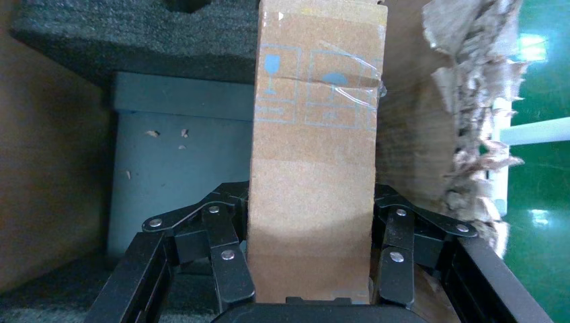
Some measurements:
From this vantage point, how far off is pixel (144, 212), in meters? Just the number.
0.314

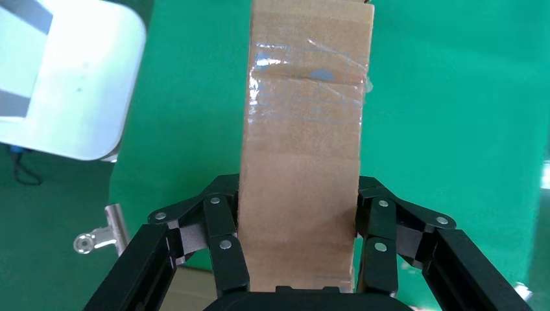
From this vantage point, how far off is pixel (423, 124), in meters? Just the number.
0.384

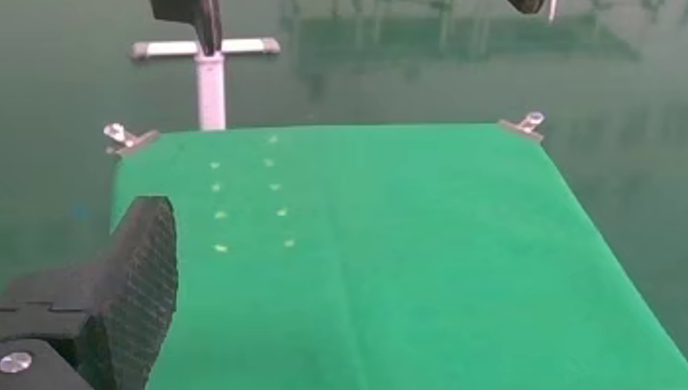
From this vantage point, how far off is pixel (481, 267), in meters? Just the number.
0.963

